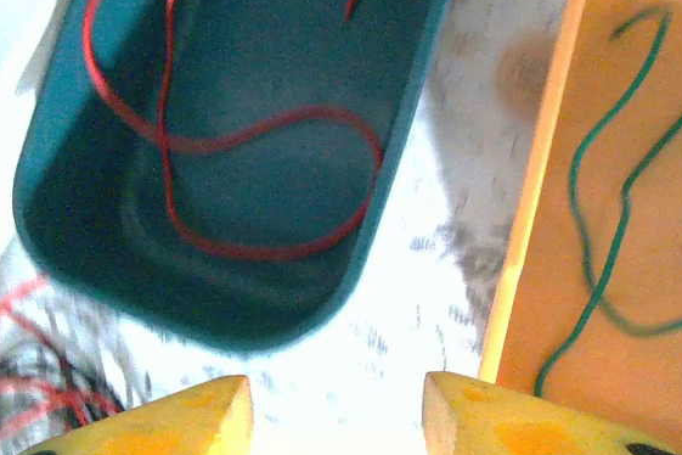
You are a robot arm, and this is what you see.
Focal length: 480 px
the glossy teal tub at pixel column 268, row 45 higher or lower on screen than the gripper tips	Higher.
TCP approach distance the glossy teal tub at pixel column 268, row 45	20 cm.
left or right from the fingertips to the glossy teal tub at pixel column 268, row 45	Left.
